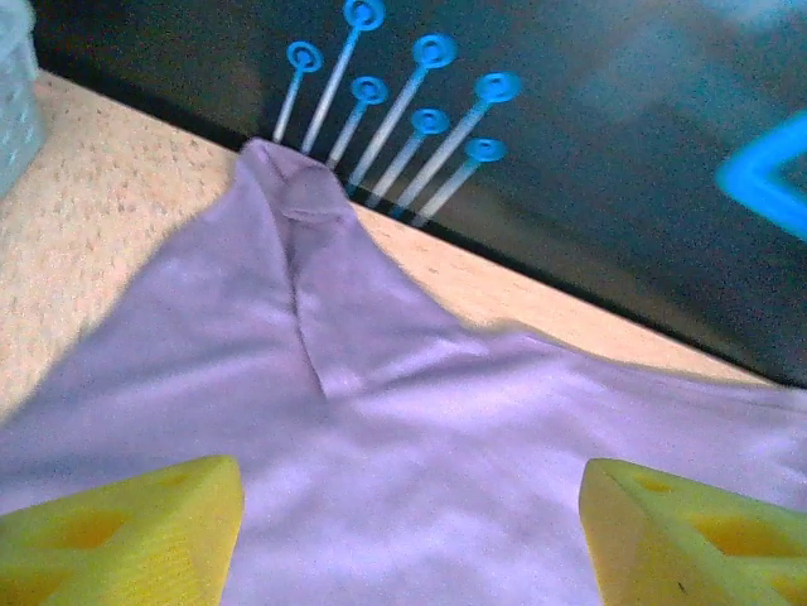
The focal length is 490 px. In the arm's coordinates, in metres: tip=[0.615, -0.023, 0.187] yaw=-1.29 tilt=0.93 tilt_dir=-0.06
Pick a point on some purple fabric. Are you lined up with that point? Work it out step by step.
Purple fabric: pixel (412, 447)
Going straight down, the gripper lands at: (262, 493)
Error right in the image ≈ 0.087 m
Error up in the image ≈ 0.028 m
Image right, in the arm's axes = (cos(yaw), sin(yaw)) = (cos(-1.29), sin(-1.29)) = (0.277, -0.961)
Image up, in the arm's axes = (-sin(yaw), cos(yaw)) = (0.961, 0.277)
Move = error right × image right + error up × image up = 0.087 × (0.277, -0.961) + 0.028 × (0.961, 0.277) = (0.051, -0.076) m
New position = tip + move = (0.615, -0.023) + (0.051, -0.076) = (0.666, -0.099) m
Length of the move = √(0.051² + (-0.076)²) = 0.092 m
Lined up (within 0.02 m)? 0.092 ≥ 0.02, so no
